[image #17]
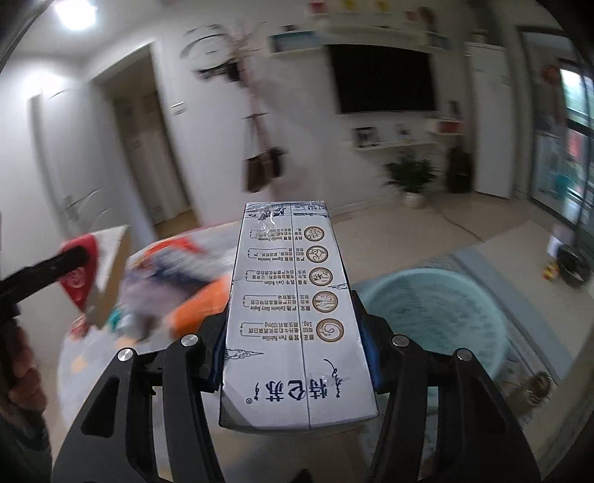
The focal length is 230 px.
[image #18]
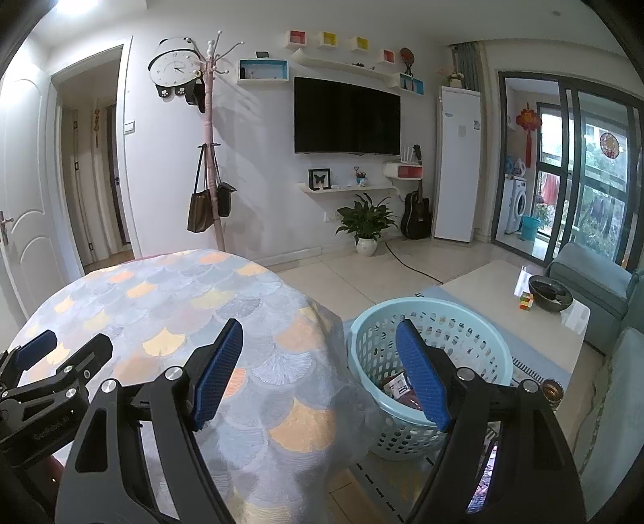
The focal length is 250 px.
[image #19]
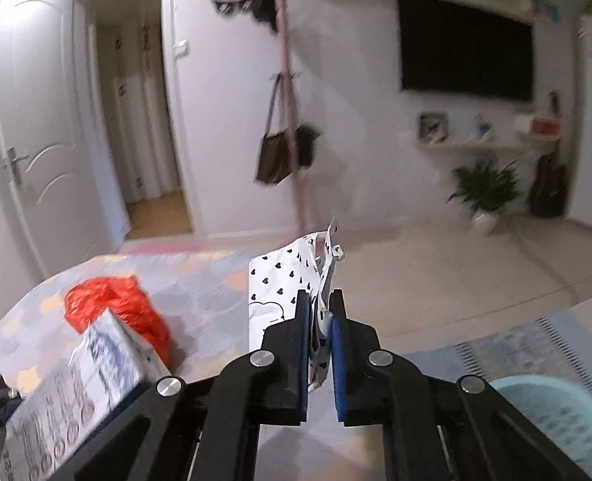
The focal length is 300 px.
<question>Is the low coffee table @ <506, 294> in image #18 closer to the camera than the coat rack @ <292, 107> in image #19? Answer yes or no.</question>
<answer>Yes.</answer>
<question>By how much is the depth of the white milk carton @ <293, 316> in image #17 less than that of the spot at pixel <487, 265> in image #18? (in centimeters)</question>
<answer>102 centimeters.</answer>
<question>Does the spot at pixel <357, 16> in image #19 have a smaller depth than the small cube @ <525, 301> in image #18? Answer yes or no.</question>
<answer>No.</answer>
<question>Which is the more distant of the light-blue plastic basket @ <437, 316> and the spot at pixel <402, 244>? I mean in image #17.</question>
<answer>The spot at pixel <402, 244>.</answer>
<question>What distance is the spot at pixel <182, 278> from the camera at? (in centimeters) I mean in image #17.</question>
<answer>27 centimeters.</answer>
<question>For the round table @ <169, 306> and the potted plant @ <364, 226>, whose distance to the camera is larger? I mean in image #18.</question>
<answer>The potted plant.</answer>
